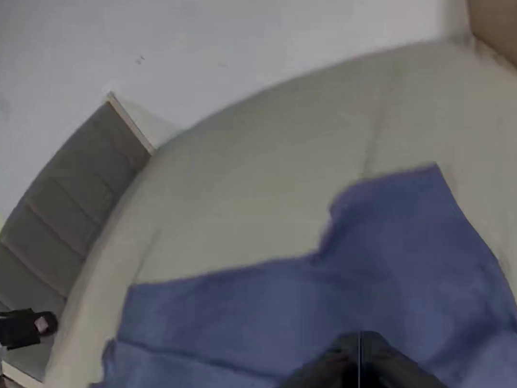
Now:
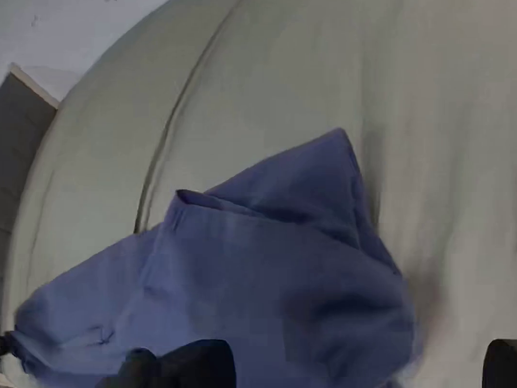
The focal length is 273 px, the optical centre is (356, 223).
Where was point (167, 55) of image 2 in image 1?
[309, 168]
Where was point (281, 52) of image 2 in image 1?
[449, 215]
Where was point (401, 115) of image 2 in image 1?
out of view
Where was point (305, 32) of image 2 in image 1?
[467, 196]
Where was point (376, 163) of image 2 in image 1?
out of view
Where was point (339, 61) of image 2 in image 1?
[506, 240]
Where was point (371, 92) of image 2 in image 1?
out of view
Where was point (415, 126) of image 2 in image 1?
out of view
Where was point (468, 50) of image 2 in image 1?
out of view
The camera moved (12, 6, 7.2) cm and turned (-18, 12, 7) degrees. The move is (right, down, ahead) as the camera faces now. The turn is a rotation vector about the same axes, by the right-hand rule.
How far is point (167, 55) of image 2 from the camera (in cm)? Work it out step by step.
In image 1: (309, 168)
Lens distortion: too large to triangulate
Depth by eye ~ 33.0 cm
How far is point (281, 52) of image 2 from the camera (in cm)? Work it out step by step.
In image 1: (449, 215)
Lens distortion: too large to triangulate
Depth by eye ~ 25.0 cm
